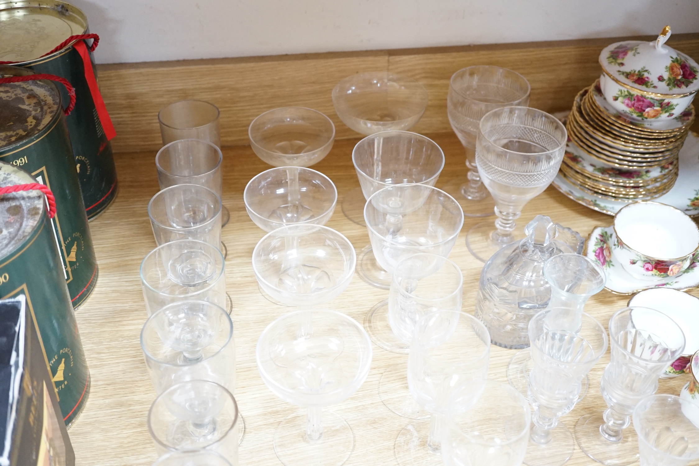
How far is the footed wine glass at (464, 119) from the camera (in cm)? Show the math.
Opposite edges: (494, 65), (466, 215)
Physical size ≈ 24.6 cm
Size in the image = √((494 − 466)² + (215 − 65)²) = 153 px
Focal length ≈ 660 px
Distance from the camera = focal length × physical size ÷ size in the image = 660 × 24.6 ÷ 153 = 106.1 cm
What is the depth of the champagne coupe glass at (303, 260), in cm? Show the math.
Opposite edges: (252, 264), (355, 264)
Physical size ≈ 13.2 cm
Size in the image = 355 − 252 = 103 px
Distance from the camera = focal length × physical size ÷ size in the image = 660 × 13.2 ÷ 103 = 84.6 cm
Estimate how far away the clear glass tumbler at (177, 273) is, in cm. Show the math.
Opposite edges: (140, 276), (224, 276)
Physical size ≈ 10.2 cm
Size in the image = 224 − 140 = 84 px
Distance from the camera = focal length × physical size ÷ size in the image = 660 × 10.2 ÷ 84 = 80.1 cm
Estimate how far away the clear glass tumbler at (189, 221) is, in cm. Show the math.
Opposite edges: (149, 216), (221, 216)
Physical size ≈ 9.6 cm
Size in the image = 221 − 149 = 72 px
Distance from the camera = focal length × physical size ÷ size in the image = 660 × 9.6 ÷ 72 = 88.0 cm
